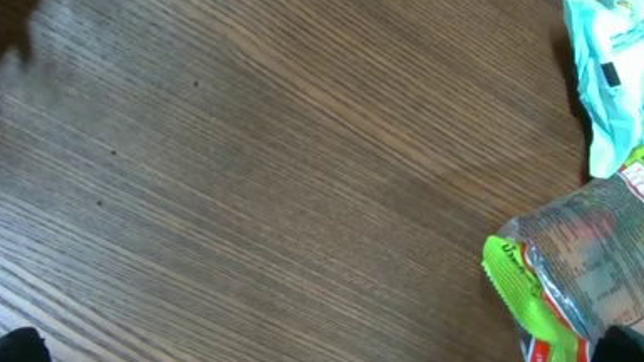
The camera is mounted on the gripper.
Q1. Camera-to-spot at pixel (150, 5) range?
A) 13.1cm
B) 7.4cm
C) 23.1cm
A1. C)

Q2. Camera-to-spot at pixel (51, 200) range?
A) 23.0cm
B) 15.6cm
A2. A)

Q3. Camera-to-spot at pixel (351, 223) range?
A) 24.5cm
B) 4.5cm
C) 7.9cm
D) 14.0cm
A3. A)

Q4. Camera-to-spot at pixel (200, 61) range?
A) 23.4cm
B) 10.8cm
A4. A)

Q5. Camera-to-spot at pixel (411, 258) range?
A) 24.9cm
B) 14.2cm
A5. A)

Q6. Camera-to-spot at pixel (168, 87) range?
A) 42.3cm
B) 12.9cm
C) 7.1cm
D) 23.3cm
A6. D)

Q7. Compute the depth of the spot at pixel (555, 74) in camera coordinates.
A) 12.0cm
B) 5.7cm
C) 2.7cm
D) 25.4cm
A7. D)

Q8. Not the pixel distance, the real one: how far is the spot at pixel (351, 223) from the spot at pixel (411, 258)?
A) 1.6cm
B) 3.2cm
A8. B)

